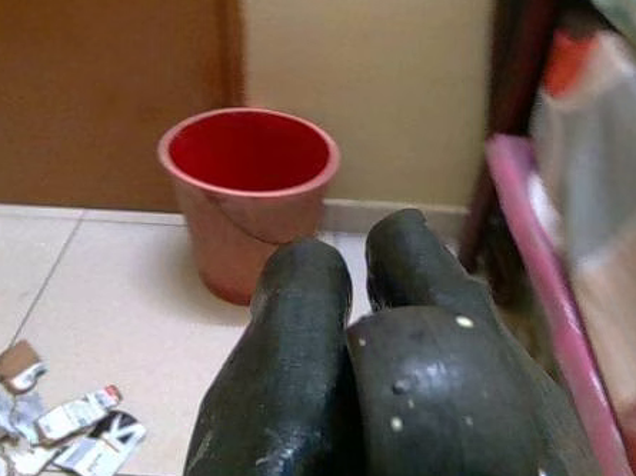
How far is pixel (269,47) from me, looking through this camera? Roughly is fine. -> 1.01 metres
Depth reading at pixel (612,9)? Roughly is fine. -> 0.69 metres
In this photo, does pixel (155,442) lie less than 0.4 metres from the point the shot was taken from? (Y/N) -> N
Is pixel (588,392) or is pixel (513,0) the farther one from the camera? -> Pixel (513,0)
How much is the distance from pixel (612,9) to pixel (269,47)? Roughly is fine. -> 0.54 metres
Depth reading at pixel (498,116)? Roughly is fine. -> 0.94 metres
